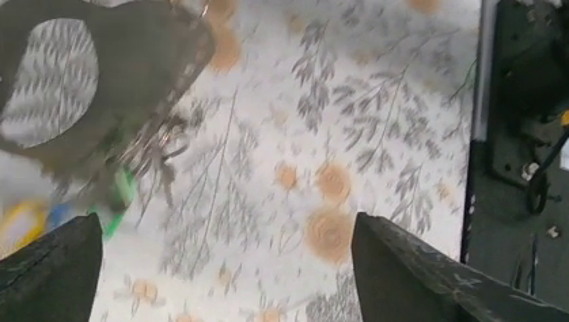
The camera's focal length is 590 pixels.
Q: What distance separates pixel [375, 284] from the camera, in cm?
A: 12.9 centimeters
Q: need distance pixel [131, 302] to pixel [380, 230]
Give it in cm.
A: 27.6 centimeters
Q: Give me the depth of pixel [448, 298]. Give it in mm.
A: 90 millimeters
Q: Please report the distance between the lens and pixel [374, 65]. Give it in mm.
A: 509 millimeters
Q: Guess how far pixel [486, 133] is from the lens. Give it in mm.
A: 523 millimeters
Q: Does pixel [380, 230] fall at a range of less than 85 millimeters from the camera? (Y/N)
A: N
